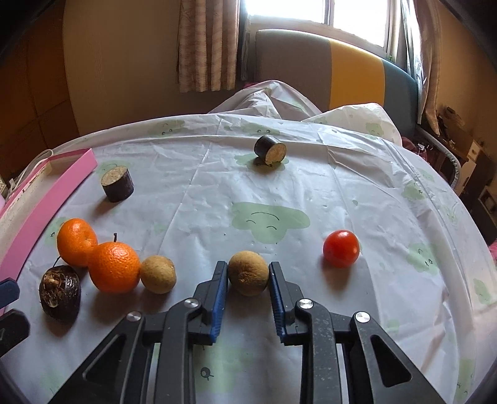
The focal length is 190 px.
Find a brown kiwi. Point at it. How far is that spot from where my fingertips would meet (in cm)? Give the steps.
Where the fingertips would meet: at (248, 269), depth ≈ 12.9 cm
Brown kiwi: at (248, 272), depth ≈ 10.7 cm
Forward = object depth - fingertip depth = 10.7 - 12.9 = -2.2 cm
Right of the fingertips ≈ 0.0 cm
Down from the fingertips ≈ -0.4 cm
Straight-line distance = √(forward² + right² + down²) = √((-2.2)² + 0.0² + (-0.4)²) = 2.2 cm
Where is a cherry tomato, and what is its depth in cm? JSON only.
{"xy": [341, 248], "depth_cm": 12.2}
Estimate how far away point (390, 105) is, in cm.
76.2
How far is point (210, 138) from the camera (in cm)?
26.9
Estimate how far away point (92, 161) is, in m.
0.20
